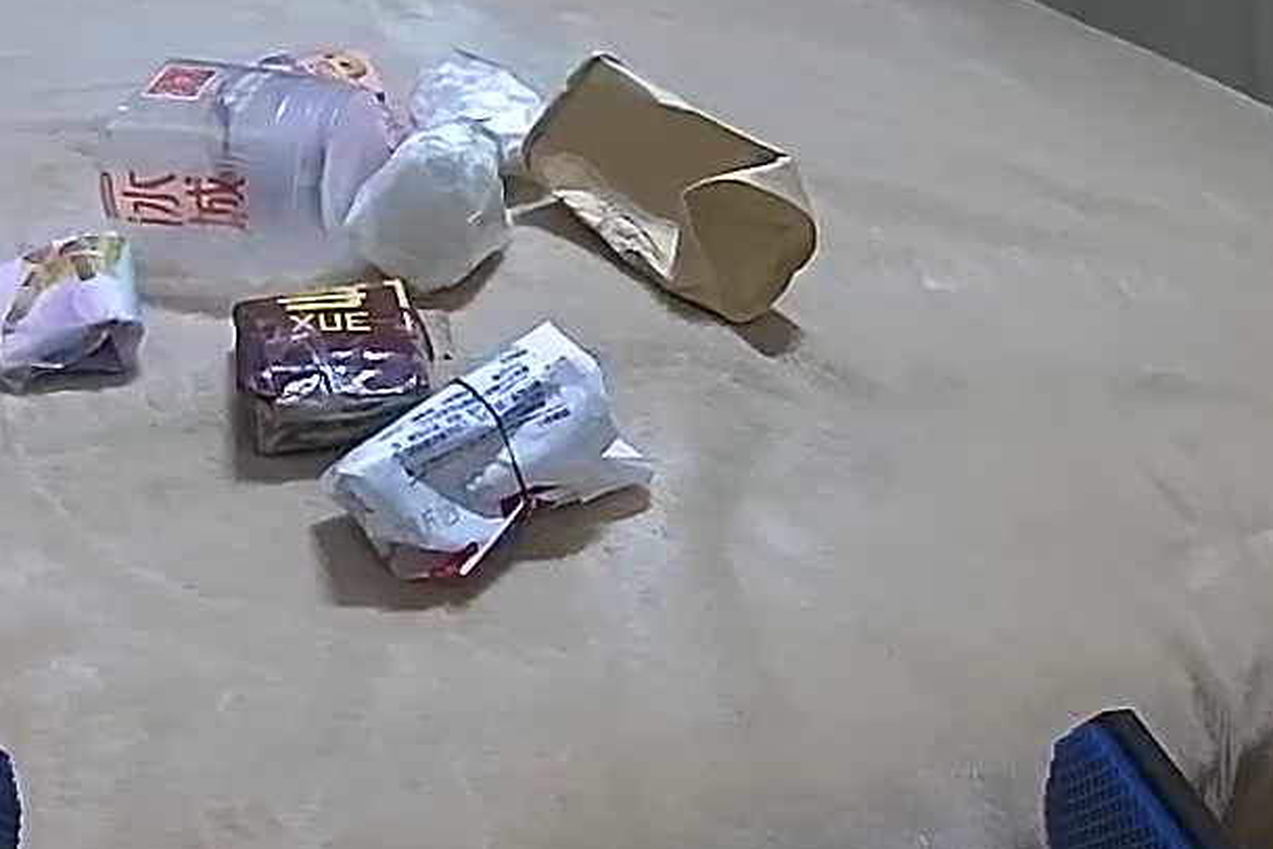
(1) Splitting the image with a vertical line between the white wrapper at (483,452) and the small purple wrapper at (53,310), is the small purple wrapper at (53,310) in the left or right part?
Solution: left
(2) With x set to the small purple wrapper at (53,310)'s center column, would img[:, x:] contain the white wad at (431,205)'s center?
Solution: yes
